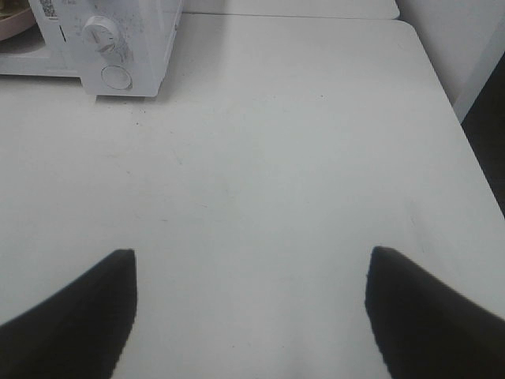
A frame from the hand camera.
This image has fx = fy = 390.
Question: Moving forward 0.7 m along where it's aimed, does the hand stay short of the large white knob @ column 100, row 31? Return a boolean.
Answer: false

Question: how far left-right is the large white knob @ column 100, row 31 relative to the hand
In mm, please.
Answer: Roughly 156 mm to the left for the large white knob @ column 100, row 31.

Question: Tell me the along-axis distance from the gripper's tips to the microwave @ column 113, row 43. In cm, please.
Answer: 36.4 cm from the fingertips.

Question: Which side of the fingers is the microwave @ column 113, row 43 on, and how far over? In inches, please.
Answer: 5.8 in to the left or so.

